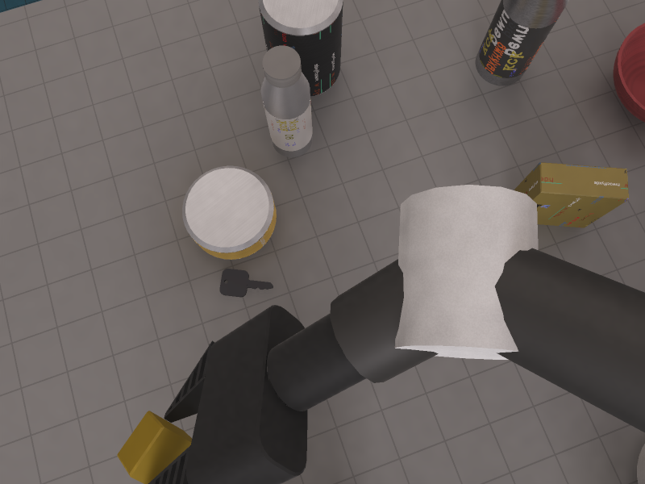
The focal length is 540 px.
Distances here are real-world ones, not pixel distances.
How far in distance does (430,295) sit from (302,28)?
0.300 meters

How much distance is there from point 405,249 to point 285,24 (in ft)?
0.900

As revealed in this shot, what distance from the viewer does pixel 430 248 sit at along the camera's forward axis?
0.261m

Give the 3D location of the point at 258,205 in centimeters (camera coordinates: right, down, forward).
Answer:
(-5.9, -3.4, 50.0)

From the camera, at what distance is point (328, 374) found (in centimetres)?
30.0

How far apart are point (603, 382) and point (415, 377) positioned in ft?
0.922

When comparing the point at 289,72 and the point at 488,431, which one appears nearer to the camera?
the point at 289,72

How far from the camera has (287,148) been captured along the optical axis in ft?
1.736

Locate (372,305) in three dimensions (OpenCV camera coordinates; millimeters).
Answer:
(26, 33, 281)

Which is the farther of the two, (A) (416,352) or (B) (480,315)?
(A) (416,352)

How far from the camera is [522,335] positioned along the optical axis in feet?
0.789

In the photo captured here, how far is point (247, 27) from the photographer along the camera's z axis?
59.1 cm

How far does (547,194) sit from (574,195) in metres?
0.022

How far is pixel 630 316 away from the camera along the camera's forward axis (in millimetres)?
219

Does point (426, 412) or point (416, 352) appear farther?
point (426, 412)

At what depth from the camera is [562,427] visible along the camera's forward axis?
48.0 cm

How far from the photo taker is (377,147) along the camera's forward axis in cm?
55.2
